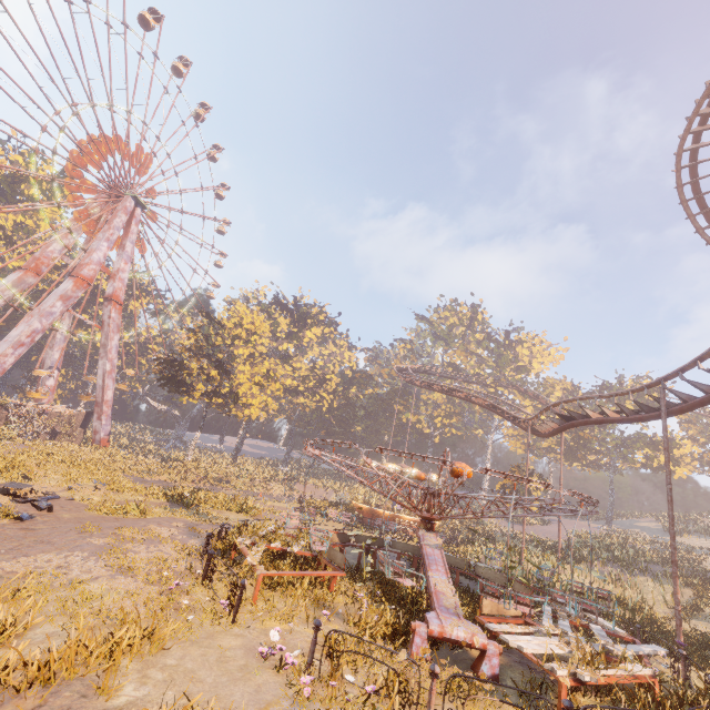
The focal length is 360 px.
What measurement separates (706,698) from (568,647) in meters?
2.67

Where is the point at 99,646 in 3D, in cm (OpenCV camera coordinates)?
(-369, 421, 513)

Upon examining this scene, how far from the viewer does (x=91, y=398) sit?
40.3m

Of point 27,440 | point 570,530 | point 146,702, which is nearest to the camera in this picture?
point 146,702

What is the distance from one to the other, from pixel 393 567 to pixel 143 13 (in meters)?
57.8

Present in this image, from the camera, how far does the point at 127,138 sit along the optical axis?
134 ft

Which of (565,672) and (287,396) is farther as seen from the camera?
(287,396)

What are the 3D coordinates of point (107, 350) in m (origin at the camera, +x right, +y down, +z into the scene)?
(-26.21, -0.53, 37.53)

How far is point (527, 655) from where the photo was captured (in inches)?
275

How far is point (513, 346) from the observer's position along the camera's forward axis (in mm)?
64438

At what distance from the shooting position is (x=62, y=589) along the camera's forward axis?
23.0ft

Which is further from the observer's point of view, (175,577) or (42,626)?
(175,577)

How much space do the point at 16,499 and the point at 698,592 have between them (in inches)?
1389

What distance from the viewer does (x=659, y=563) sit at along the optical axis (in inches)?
1094

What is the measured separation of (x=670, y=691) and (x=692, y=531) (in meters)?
51.6

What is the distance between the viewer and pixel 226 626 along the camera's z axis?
22.2ft

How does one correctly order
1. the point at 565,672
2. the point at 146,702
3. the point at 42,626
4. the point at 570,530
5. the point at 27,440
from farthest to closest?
the point at 570,530 > the point at 27,440 > the point at 565,672 > the point at 42,626 > the point at 146,702

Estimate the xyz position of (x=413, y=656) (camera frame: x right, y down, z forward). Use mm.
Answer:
(1183, 6118, 7211)

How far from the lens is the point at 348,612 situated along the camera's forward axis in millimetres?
8977

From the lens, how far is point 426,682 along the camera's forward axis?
6.02 metres

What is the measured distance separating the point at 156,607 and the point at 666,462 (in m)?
17.4

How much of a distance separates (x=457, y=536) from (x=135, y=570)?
27833mm

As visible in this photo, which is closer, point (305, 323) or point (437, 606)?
point (437, 606)
